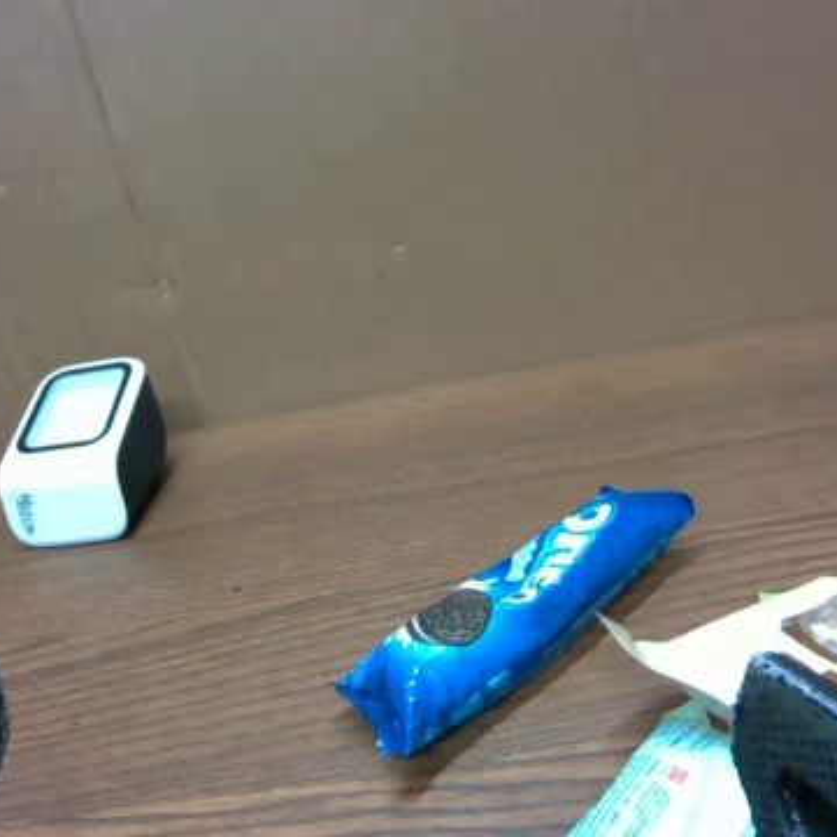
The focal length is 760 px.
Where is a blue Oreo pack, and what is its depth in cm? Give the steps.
Location: (494, 631)
Edges: (494, 566), (557, 655)
Size in the image = √((557 − 494)² + (655 − 566)²) = 109 px
Physical size ≈ 4.8 cm
Depth = focal length × physical size ÷ size in the image = 760 × 4.8 ÷ 109 = 33.5 cm
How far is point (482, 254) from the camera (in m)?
0.59
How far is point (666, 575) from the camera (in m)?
0.37
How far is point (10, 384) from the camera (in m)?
0.65
